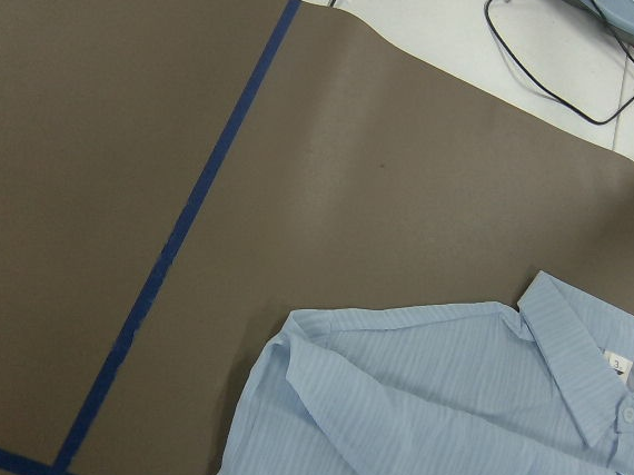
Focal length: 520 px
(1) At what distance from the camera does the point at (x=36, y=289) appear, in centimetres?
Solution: 33
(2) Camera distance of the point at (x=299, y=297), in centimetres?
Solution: 37
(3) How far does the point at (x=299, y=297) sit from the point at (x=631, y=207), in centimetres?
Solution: 32
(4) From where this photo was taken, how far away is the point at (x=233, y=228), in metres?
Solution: 0.37
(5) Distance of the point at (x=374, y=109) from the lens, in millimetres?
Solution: 431
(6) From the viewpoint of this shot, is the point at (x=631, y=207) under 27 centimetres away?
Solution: no
